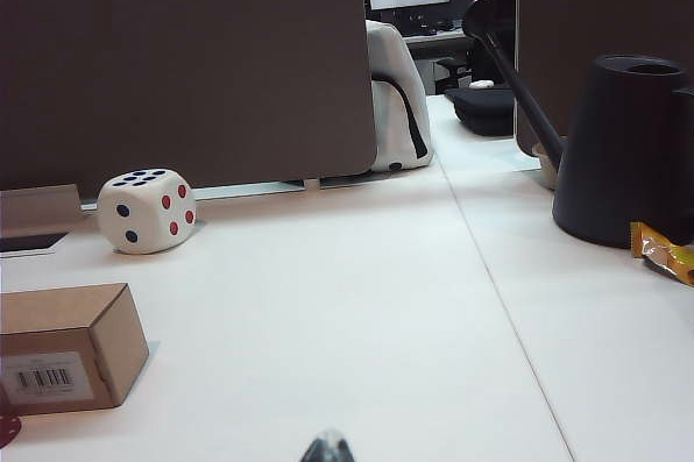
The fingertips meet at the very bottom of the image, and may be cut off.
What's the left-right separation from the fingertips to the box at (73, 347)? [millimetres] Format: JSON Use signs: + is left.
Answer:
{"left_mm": 201}
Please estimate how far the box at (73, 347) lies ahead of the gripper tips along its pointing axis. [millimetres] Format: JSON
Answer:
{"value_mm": 199}
